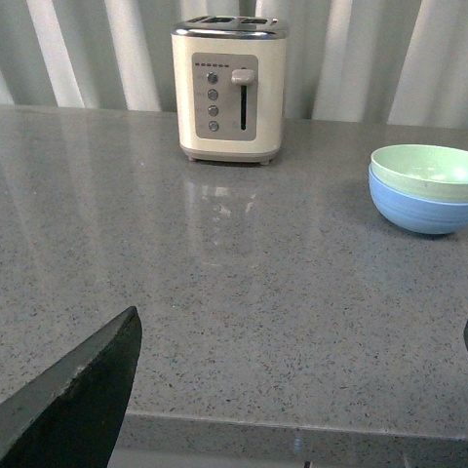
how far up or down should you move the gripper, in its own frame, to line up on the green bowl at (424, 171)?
9 cm down
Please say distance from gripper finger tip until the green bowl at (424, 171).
43 cm
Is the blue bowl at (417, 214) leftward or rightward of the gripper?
right
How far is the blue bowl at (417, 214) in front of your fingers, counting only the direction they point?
27 cm
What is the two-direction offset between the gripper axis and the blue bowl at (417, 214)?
14 cm right, 10 cm down
